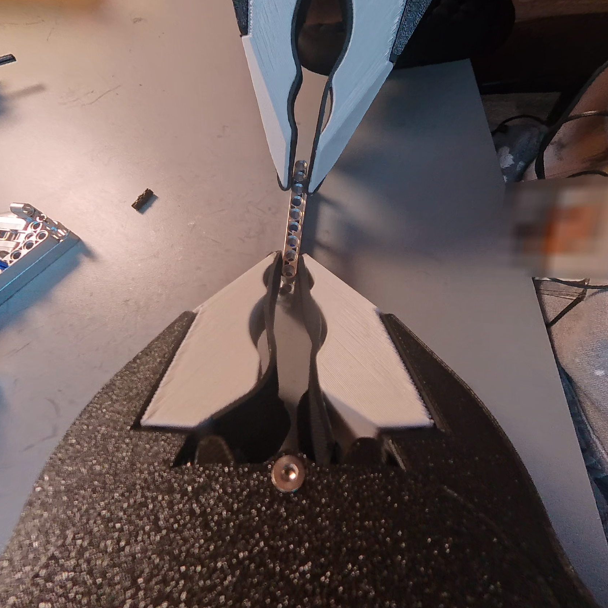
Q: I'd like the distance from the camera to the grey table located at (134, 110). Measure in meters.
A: 0.209
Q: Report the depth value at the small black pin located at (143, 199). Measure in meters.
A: 0.181
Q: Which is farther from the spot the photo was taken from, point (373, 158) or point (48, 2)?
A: point (48, 2)
